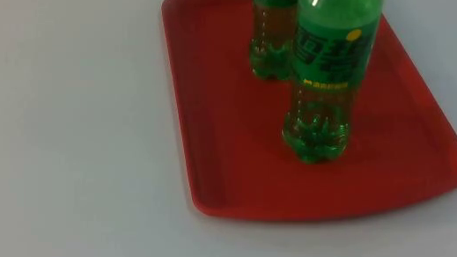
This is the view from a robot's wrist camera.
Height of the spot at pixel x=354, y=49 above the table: 13.7 cm
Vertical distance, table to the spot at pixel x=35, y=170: 0.0 cm
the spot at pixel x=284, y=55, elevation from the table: 3.4 cm
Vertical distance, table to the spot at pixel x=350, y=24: 15.8 cm
